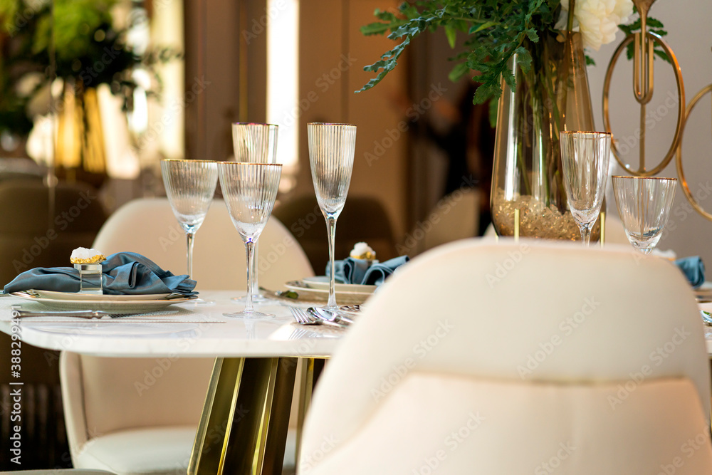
Question: Compared to 0.8 feet, is the glass vase at (539,139) wider? True or false?
Answer: False

Question: What's the span of the glass vase at (539,139) along its longest direction in feet?
Answer: 1 foot

Question: Depth to the white dinner plate at (102,303), please. (in feet)
Answer: 5 feet

